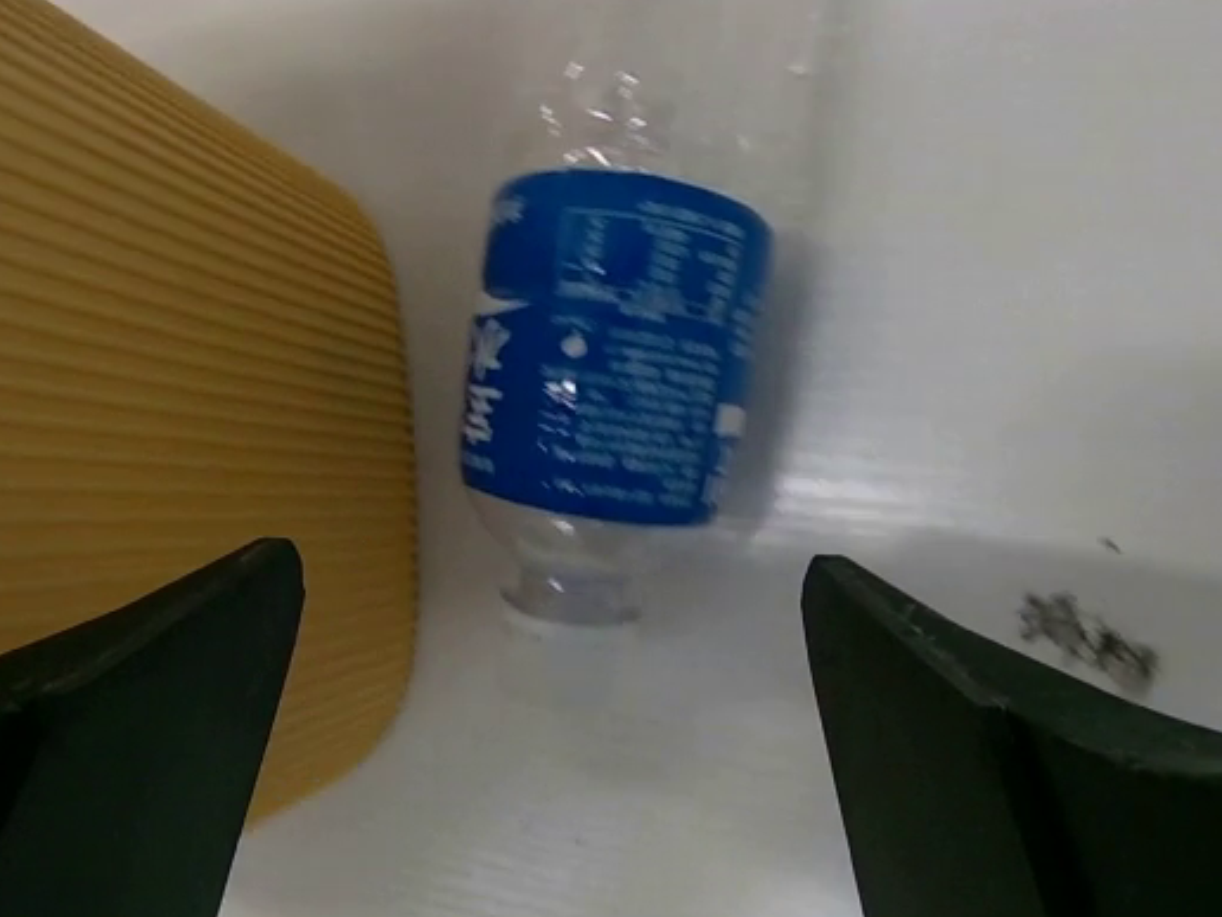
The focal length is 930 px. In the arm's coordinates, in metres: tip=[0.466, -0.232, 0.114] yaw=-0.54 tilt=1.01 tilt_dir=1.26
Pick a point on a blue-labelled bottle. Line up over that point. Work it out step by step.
Blue-labelled bottle: pixel (666, 79)
Going straight down, the gripper lands at: (692, 565)
Error right in the picture ~ -0.005 m
Error up in the picture ~ 0.130 m
Picture right, in the arm's axes = (cos(yaw), sin(yaw)) = (cos(-0.54), sin(-0.54)) = (0.858, -0.514)
Picture up, in the arm's axes = (-sin(yaw), cos(yaw)) = (0.514, 0.858)
Move = error right * picture right + error up * picture up = -0.005 * (0.858, -0.514) + 0.130 * (0.514, 0.858) = (0.063, 0.114) m
New position = tip + move = (0.466, -0.232) + (0.063, 0.114) = (0.529, -0.118) m
Length of the move = sqrt(0.063**2 + 0.114**2) = 0.130 m
Lined up already (within 0.02 m)? 0.130 >= 0.02, so no
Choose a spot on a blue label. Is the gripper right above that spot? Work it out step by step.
Blue label: pixel (624, 276)
Going straight down, the gripper lands at: (692, 565)
Error right in the picture ~ 0.001 m
Error up in the picture ~ 0.058 m
Picture right, in the arm's axes = (cos(yaw), sin(yaw)) = (cos(-0.54), sin(-0.54)) = (0.858, -0.514)
Picture up, in the arm's axes = (-sin(yaw), cos(yaw)) = (0.514, 0.858)
Move = error right * picture right + error up * picture up = 0.001 * (0.858, -0.514) + 0.058 * (0.514, 0.858) = (0.031, 0.049) m
New position = tip + move = (0.466, -0.232) + (0.031, 0.049) = (0.497, -0.183) m
Length of the move = sqrt(0.031**2 + 0.049**2) = 0.058 m
Lined up (within 0.02 m)? 0.058 >= 0.02, so no
